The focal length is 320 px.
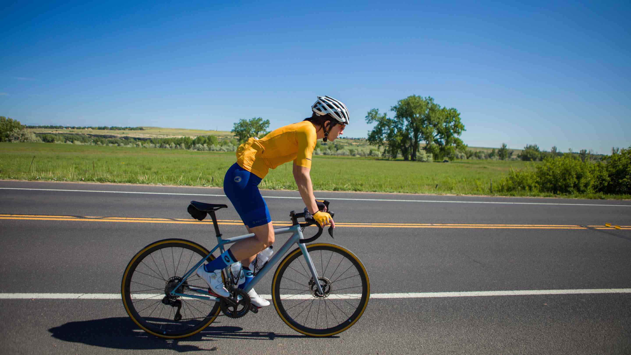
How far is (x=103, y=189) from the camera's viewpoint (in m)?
10.6

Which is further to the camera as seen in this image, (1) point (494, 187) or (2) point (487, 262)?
(1) point (494, 187)

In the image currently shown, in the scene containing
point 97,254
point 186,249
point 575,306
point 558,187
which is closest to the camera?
point 186,249

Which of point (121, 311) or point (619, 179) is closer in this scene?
point (121, 311)

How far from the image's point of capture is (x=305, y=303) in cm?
333

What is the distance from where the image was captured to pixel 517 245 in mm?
5996

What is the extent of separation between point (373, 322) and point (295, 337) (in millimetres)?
803

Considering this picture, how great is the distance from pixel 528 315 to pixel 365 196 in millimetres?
8394

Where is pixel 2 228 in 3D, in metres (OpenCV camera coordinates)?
(-5.48, 0.90, 5.62)

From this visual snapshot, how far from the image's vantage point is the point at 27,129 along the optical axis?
2650 inches

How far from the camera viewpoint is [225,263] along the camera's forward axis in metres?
2.69

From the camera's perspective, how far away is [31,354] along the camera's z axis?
2482 millimetres

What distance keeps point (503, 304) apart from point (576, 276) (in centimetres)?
184

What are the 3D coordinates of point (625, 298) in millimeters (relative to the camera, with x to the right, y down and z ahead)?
(3798, 1481, 3934)

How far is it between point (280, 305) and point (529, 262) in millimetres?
4271

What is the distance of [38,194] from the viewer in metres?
8.93

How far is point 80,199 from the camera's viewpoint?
28.1 ft

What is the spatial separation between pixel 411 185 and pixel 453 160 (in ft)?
216

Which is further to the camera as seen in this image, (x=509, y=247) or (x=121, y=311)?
(x=509, y=247)

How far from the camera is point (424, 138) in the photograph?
76.2m

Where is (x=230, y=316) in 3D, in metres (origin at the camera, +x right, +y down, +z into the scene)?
(-0.75, 1.23, 2.84)

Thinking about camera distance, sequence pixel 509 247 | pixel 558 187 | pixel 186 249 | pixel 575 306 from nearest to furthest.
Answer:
pixel 186 249 < pixel 575 306 < pixel 509 247 < pixel 558 187

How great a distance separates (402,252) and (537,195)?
39.2 feet
